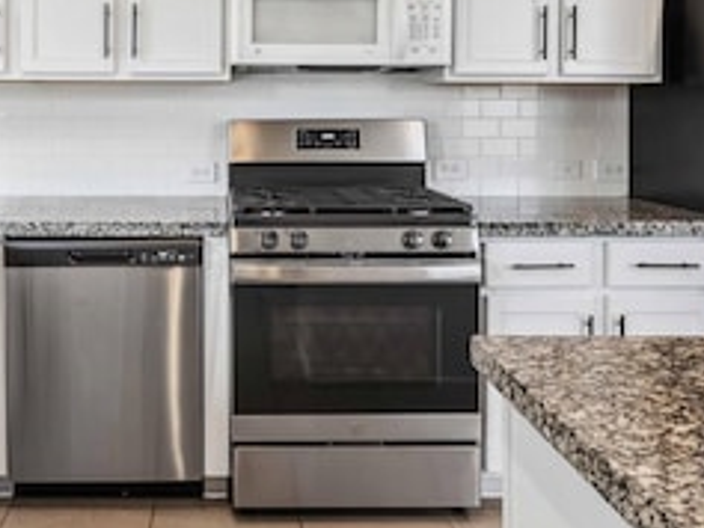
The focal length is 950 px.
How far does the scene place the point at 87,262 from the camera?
294 centimetres

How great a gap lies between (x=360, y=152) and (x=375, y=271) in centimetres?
75

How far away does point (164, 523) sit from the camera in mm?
2995

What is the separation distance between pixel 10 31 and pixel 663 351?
2477 mm

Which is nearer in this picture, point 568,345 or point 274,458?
point 568,345

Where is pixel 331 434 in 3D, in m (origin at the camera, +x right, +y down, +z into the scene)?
(-0.08, 0.51, 3.07)

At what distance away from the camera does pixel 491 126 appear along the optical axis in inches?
147

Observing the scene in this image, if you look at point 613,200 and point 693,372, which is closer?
point 693,372

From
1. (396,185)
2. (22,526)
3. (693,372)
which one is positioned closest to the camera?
(693,372)

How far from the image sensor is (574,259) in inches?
126

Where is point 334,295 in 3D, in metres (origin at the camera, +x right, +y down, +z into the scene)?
(-0.07, 0.09, 3.02)

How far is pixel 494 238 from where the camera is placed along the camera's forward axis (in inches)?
124

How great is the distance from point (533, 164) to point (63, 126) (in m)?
1.81

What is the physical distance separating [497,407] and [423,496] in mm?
363

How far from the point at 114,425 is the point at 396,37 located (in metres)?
1.58

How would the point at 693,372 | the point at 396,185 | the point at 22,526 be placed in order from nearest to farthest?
the point at 693,372
the point at 22,526
the point at 396,185

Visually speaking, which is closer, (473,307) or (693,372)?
(693,372)

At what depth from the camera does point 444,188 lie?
3.74m

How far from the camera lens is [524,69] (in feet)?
11.1

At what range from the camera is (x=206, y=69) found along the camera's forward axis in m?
3.19

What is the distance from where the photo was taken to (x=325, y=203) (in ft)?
10.3

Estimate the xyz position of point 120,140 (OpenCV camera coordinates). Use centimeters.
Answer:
(-89, -47, 354)

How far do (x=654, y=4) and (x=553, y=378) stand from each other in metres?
2.51
